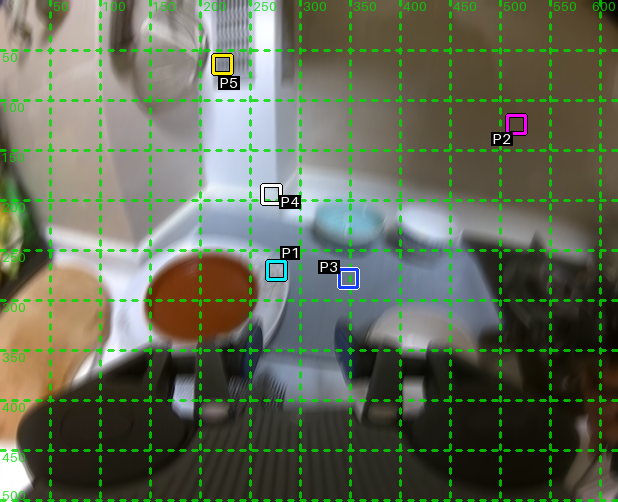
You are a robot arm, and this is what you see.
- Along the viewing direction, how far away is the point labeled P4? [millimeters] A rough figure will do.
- 535 millimeters
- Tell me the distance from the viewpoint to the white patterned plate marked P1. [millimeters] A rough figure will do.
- 375 millimeters
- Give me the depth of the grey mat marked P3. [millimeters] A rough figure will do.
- 419 millimeters
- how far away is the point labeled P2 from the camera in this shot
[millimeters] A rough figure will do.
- 449 millimeters
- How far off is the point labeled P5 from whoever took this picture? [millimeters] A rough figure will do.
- 401 millimeters
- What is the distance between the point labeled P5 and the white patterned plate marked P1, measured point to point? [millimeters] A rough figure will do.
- 367 millimeters
